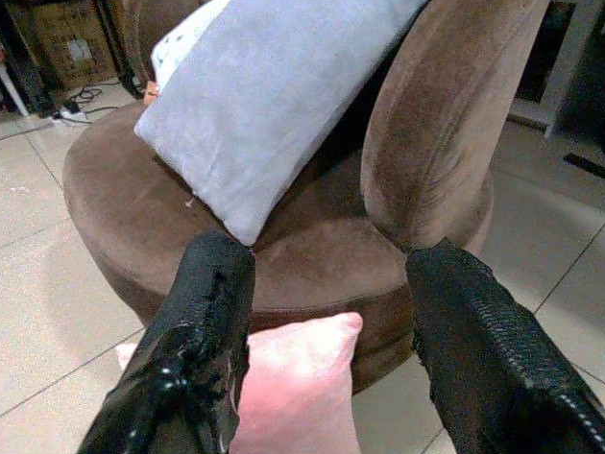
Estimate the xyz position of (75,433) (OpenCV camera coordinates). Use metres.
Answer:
(-0.420, 0.382, 0.722)

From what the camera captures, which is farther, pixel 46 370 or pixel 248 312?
pixel 46 370

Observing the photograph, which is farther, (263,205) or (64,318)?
(64,318)

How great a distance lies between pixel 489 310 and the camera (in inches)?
2.68

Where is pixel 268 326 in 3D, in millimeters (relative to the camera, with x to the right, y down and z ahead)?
(-42, 124, 484)

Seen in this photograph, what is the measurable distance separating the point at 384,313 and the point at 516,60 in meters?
0.34

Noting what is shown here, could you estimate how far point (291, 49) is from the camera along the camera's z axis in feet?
1.47

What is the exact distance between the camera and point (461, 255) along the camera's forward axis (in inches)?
3.46

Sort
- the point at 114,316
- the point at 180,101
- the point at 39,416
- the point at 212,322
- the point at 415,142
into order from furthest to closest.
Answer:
the point at 114,316 > the point at 39,416 > the point at 180,101 > the point at 415,142 > the point at 212,322

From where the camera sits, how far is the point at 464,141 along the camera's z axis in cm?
42.4

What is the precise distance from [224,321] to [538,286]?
3.378ft

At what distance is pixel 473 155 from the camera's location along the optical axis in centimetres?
47.4

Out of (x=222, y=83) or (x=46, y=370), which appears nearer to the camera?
(x=222, y=83)

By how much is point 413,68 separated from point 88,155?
1.909ft

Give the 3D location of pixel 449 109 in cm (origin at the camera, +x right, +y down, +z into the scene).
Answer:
(15.2, -12.1, 39.9)

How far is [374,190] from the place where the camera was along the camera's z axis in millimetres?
488

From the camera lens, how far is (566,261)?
965 millimetres

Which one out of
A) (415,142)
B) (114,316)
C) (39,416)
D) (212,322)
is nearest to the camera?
(212,322)

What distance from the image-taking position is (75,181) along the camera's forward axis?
66.0 centimetres

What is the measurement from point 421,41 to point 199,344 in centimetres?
45.5

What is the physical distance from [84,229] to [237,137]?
31.4 centimetres

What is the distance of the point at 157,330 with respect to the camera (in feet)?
0.20

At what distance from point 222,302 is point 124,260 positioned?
52.5 cm
